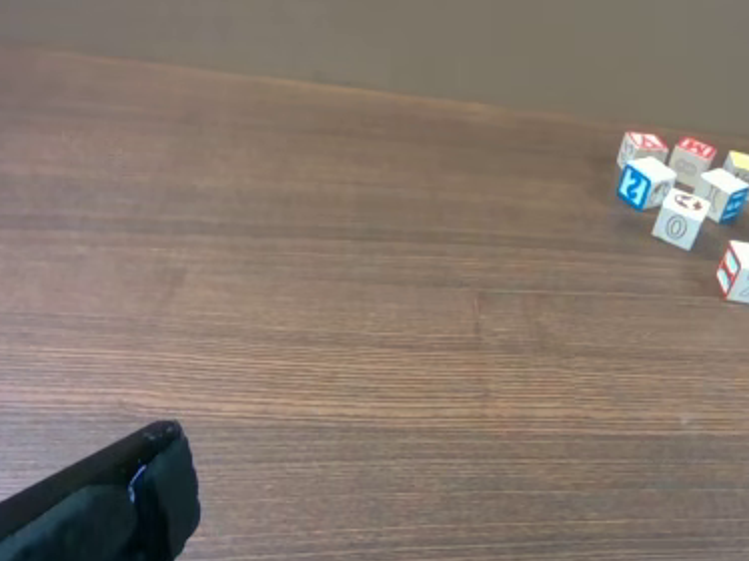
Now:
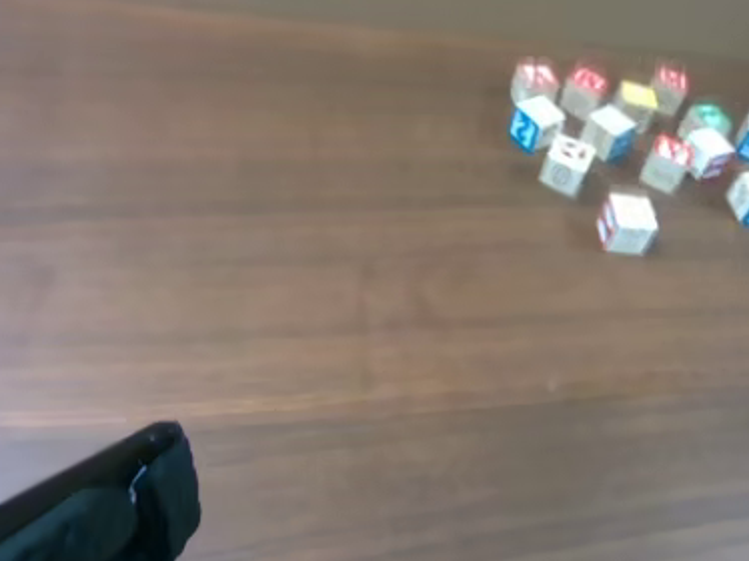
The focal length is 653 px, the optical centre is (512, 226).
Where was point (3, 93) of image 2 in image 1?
[156, 134]
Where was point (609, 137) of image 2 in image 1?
[723, 195]
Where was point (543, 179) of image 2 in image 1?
[657, 233]
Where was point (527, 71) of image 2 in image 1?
[635, 137]
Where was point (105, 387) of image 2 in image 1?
[221, 376]
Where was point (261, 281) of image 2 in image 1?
[377, 298]
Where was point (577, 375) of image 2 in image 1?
[710, 413]
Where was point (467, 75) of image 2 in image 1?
[574, 145]
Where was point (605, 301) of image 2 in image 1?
[733, 345]
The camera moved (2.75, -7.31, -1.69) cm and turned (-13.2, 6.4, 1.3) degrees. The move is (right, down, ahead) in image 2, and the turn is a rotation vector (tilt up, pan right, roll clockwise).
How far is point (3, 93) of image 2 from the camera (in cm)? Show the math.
Match in image 1: (156, 134)
Lens distortion: too large to triangulate
Depth by eye ≈ 42.5 cm
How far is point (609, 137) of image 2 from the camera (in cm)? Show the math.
Match in image 1: (723, 195)
Lens distortion: small
With the camera's turn undone = (723, 195) rotated by (13.2, -6.4, -1.3) degrees = (649, 39)
Shift in y = 39 - 137 = -98 px
Pixels from centre = 39 - 226 = -187 px
Depth = (focal length × move down - pixels from centre × move ahead) / shift = (653 × (-7.31) - (-187) × (-1.69)) / (-98) = (-4773.43 - 316.03) / (-98) = -5089.46 / (-98) = 51.9 cm
